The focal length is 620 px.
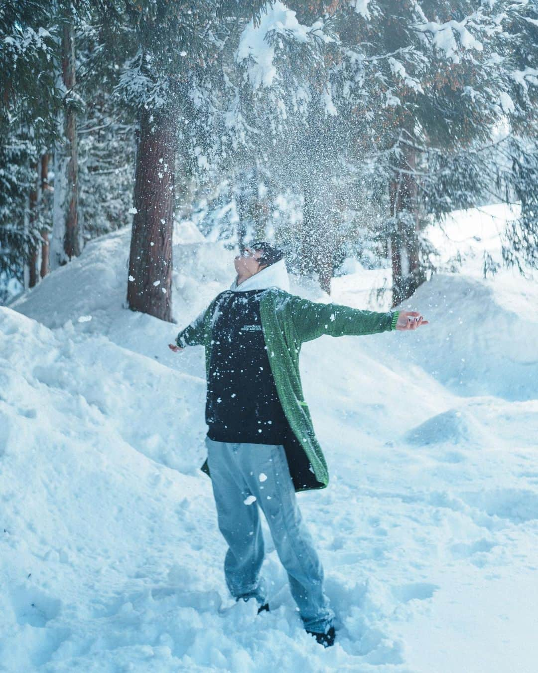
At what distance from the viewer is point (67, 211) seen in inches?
607

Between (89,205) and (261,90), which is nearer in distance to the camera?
(261,90)

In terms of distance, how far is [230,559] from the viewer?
10.8ft

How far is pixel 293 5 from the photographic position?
9.42m

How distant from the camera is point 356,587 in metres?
3.30

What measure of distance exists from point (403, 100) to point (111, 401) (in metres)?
7.72

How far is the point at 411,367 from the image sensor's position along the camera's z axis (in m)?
12.0

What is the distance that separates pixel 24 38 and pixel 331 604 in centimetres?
691

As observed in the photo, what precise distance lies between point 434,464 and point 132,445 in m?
2.93

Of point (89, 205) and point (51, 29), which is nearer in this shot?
point (51, 29)

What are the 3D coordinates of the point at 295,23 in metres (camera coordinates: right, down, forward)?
(0.35, -4.17, 8.26)

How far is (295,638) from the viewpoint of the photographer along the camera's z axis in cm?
292

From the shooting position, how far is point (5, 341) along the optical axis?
676cm

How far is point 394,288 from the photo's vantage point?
14406 millimetres

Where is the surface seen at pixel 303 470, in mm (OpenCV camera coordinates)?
(174, 673, 3109)

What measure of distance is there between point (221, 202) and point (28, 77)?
12.1m

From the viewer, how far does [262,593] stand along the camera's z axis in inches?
131

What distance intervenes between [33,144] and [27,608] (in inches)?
528

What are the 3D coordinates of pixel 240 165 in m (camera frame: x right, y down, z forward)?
(-0.52, -3.15, 11.42)

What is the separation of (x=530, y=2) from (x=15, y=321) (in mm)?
11600

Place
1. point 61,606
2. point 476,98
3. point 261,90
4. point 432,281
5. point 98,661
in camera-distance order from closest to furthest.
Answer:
point 98,661
point 61,606
point 261,90
point 476,98
point 432,281

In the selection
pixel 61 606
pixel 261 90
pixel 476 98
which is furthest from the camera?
pixel 476 98

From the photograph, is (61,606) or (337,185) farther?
(337,185)
